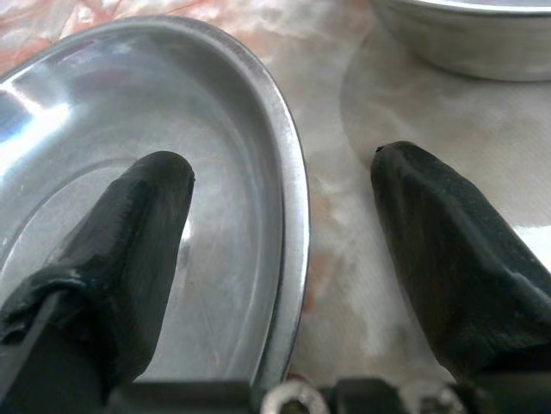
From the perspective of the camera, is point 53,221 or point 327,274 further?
point 53,221

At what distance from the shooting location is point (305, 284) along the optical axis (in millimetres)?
67

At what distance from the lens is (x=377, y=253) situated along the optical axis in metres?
0.092

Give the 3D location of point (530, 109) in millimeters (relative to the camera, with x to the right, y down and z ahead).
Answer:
(72, -26, 96)

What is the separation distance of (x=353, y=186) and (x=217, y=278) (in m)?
0.050

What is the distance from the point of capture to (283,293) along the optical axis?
0.067 meters

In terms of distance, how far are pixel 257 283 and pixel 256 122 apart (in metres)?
0.046

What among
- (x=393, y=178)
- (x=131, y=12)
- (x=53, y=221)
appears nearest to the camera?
(x=393, y=178)

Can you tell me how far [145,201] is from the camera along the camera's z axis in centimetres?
6.8

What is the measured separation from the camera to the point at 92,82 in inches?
6.04

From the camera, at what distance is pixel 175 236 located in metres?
0.084

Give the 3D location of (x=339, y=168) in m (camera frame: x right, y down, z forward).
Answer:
(0.021, -0.011, 0.110)

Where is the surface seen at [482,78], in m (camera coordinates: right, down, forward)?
(0.061, -0.037, 0.100)

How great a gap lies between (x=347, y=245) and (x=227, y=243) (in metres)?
0.037

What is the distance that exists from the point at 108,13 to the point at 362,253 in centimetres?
22.8

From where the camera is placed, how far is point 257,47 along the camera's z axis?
0.152 meters

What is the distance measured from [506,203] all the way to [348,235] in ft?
0.134

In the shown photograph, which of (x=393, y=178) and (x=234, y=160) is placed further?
(x=234, y=160)

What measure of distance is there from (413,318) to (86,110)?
0.158 m

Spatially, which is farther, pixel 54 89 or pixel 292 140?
pixel 54 89

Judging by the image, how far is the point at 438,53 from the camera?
0.094m

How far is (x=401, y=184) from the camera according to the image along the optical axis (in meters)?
0.077

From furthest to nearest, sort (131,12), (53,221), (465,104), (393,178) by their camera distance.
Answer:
(131,12) > (53,221) > (465,104) > (393,178)
